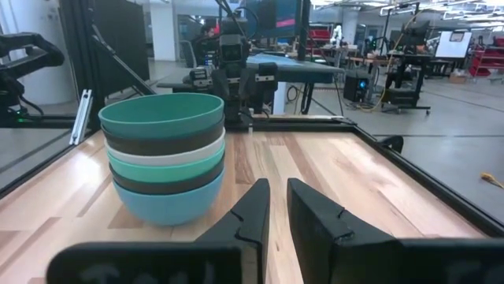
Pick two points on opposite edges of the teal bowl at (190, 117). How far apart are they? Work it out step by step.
Real size ≈ 13.3 cm
Edge pixels: (100, 121), (223, 111)
Size in pixels = √((223 - 100)² + (121 - 111)²) = 123 px
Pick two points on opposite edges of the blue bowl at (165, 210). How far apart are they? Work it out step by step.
Real size ≈ 11.2 cm
Edge pixels: (125, 205), (217, 195)
Size in pixels = √((217 - 125)² + (205 - 195)²) = 93 px
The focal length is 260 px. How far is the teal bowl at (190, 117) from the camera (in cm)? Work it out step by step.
Distance from the camera = focal length × real size / size in pixels = 260 × 13.3 / 123 = 28.1 cm
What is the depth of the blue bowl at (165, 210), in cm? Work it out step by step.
Distance from the camera = focal length × real size / size in pixels = 260 × 11.2 / 93 = 31.3 cm
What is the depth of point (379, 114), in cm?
456.8
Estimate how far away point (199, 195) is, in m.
0.312
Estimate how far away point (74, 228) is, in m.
0.340
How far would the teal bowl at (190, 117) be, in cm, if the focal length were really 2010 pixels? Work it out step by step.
Distance from the camera = focal length × real size / size in pixels = 2010 × 13.3 / 123 = 217.3 cm
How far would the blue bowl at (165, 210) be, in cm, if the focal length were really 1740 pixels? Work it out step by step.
Distance from the camera = focal length × real size / size in pixels = 1740 × 11.2 / 93 = 209.5 cm
